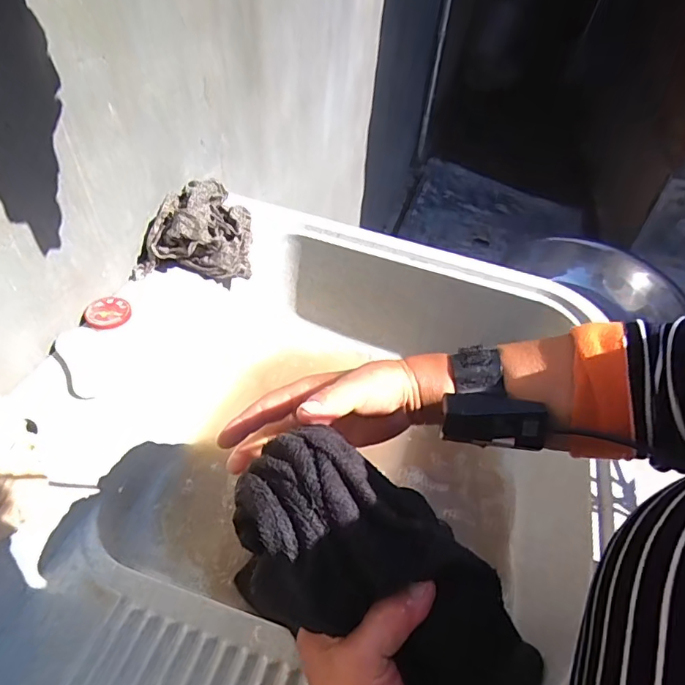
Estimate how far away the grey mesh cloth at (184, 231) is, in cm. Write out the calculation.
Endpoints: (132, 270), (251, 270)
Actual size ≈ 14.4 cm
Size in pixels = 251 - 132 = 119 px
Focal length ≈ 490 px
Depth = focal length · actual size / size in pixels = 490 · 14.4 / 119 = 59.3 cm
